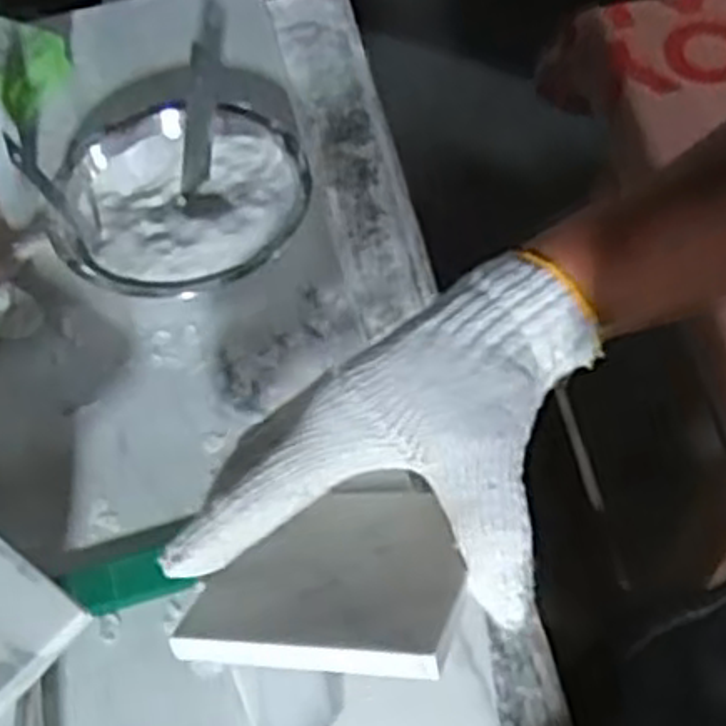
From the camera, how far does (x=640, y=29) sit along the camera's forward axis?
1.01 meters

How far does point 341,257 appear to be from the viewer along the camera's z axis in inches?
25.71

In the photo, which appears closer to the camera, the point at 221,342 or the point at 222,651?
the point at 222,651

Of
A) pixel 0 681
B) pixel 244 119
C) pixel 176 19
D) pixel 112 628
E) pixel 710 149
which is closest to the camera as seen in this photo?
pixel 0 681

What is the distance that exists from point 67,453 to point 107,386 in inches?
1.85

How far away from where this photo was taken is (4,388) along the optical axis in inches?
22.67

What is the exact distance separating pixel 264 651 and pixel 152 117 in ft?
1.31

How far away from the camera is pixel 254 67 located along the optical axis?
2.492 ft

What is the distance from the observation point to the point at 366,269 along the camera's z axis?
65.0 centimetres

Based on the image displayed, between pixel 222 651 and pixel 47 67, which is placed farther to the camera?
pixel 47 67

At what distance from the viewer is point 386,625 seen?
360mm

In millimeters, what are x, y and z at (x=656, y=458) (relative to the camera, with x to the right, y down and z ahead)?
(343, 119, 1337)

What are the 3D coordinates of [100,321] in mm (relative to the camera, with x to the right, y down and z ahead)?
(-153, -24, 616)

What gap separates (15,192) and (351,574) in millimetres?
371

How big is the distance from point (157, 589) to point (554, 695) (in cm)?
19.5

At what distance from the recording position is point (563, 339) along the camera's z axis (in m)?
0.41

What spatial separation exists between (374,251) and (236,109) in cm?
12.0

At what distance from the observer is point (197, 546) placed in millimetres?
380

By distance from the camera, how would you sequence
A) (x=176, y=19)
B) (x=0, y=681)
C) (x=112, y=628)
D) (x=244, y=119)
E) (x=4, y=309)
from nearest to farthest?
1. (x=0, y=681)
2. (x=112, y=628)
3. (x=4, y=309)
4. (x=244, y=119)
5. (x=176, y=19)

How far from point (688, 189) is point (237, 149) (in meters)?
0.31

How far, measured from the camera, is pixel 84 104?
73.7cm

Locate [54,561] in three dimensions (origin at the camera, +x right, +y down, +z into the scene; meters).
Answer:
(-0.159, 0.101, 0.527)
